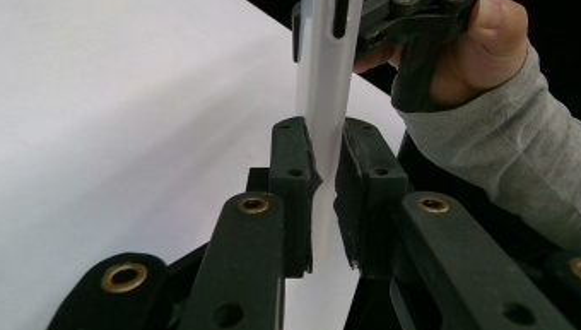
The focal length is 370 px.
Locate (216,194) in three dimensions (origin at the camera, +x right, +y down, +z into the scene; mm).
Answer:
(-52, 20, 264)

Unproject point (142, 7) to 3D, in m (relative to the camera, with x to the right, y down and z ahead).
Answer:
(-0.155, -0.165, 0.383)

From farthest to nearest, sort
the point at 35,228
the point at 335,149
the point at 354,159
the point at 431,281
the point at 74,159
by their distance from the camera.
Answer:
the point at 74,159, the point at 35,228, the point at 335,149, the point at 354,159, the point at 431,281

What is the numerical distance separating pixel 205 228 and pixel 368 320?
12.4cm

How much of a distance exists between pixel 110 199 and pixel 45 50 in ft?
0.47

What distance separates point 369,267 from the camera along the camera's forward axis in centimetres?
8.8

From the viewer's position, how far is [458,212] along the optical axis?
0.07 metres

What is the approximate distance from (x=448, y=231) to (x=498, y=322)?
21 millimetres

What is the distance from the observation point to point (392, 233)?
83 millimetres

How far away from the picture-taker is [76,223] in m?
0.20

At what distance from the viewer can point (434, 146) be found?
288 mm

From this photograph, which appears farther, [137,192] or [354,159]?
[137,192]

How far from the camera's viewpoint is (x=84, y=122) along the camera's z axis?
25.2 centimetres

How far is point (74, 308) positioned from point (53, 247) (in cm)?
16.4

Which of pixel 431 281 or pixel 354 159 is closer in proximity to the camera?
pixel 431 281

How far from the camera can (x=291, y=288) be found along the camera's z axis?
241 millimetres

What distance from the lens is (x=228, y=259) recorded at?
0.06 meters

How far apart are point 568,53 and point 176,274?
99.3 cm

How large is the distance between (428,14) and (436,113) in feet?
0.31

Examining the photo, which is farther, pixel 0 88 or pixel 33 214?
pixel 0 88

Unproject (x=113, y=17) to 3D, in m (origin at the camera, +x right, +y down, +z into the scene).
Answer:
(-0.167, -0.139, 0.347)

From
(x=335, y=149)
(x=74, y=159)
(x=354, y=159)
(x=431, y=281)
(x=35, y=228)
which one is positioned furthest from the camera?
(x=74, y=159)

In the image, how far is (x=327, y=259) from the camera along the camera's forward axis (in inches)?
10.70
